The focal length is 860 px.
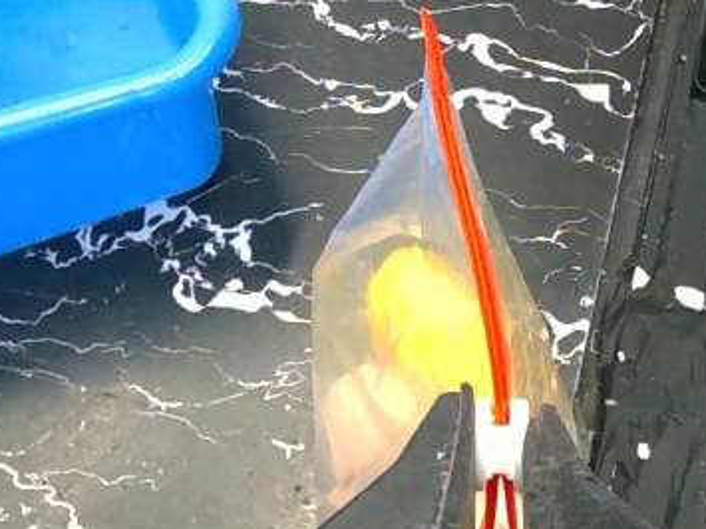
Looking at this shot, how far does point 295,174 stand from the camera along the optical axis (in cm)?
49.1

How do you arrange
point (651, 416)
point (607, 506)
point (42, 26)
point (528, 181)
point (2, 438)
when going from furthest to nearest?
point (42, 26) > point (528, 181) > point (2, 438) > point (651, 416) > point (607, 506)

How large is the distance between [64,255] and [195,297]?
74mm

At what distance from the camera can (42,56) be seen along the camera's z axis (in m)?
0.537

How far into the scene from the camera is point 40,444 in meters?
0.439

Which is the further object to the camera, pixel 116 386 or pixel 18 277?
pixel 18 277

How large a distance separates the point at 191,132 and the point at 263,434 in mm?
149

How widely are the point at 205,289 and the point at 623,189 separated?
9.14 inches

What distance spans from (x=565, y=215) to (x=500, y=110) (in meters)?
0.077

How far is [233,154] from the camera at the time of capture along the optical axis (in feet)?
1.640

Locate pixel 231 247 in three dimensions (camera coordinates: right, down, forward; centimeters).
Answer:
(-6.1, -0.8, 47.5)

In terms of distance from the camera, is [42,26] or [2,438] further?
[42,26]

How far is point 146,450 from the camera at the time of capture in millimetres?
433

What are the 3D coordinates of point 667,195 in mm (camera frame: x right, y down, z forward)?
(177, -39, 464)

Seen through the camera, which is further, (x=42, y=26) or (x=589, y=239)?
(x=42, y=26)

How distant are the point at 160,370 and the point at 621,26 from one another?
0.334 meters

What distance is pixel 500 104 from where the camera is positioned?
0.499 meters

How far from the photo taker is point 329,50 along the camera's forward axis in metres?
0.526

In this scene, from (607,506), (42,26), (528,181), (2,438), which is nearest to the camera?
(607,506)

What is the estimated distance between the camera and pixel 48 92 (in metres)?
0.525

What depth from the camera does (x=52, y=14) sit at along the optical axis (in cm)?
54.9

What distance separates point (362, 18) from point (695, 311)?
0.264 m

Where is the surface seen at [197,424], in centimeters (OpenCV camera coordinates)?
(-7.3, 7.8, 43.5)
